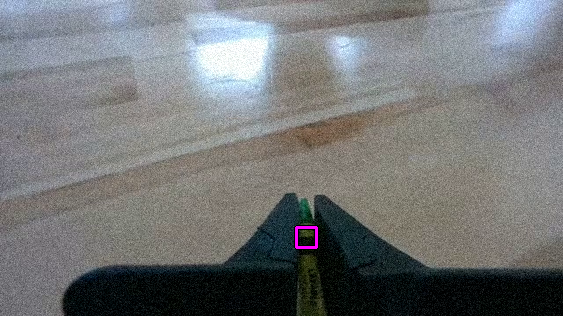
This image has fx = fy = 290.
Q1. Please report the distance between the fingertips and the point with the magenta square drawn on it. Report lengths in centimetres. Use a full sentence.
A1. Measured at the fingertips, my distance to the point with the magenta square drawn on it is 2.0 cm.

